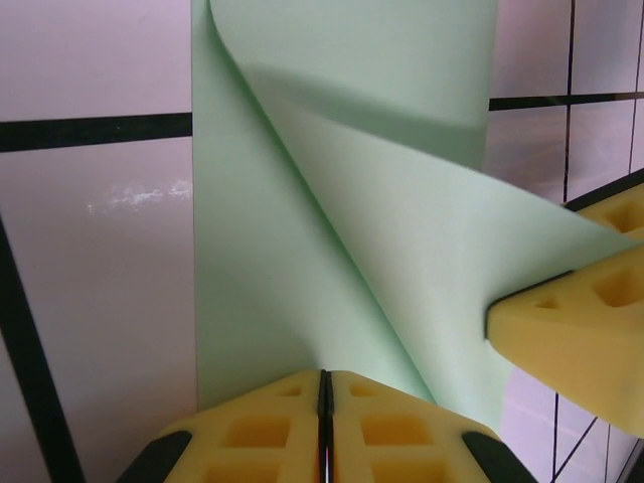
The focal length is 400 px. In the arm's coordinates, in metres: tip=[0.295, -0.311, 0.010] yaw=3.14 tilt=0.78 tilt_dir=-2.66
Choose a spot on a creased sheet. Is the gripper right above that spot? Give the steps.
Creased sheet: at (369, 88)
Spot straight below the gripper: (318, 384)
Gap right in the picture ≈ 0.014 m
Gap up in the picture ≈ 0.070 m
Picture right, in the arm's axes = (cos(yaw), sin(yaw)) = (cos(3.14), sin(3.14)) = (-1.000, 0.002)
Picture up, in the arm's axes = (-sin(yaw), cos(yaw)) = (-0.002, -1.000)
Move = gap right · picture right + gap up · picture up = 0.014 · (-1.000, 0.002) + 0.070 · (-0.002, -1.000) = (-0.014, -0.070) m
New position = tip + move = (0.295, -0.311) + (-0.014, -0.070) = (0.281, -0.381) m
Length of the move = √((-0.014)² + (-0.070)²) = 0.071 m
Lined up (within 0.02 m)? 0.071 ≥ 0.02, so no
